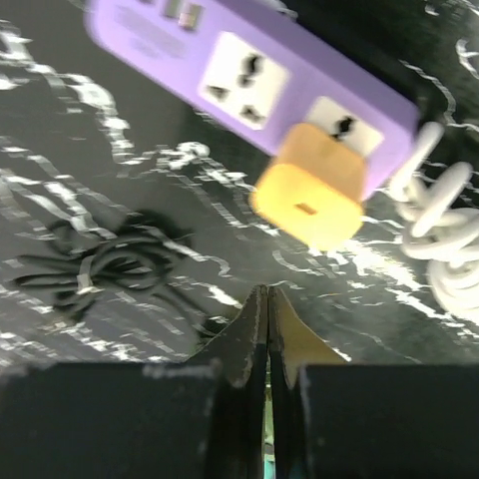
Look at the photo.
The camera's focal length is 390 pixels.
i wonder if the yellow block plug at (x=306, y=194) is wider than 0.7 inches
Reply YES or NO. YES
From where this photo was taken, how far away is the purple power strip at (x=232, y=57)? [inches] A rough figure will do. Use a full sentence. The distance between the camera and the purple power strip at (x=232, y=57) comes out to 7 inches.
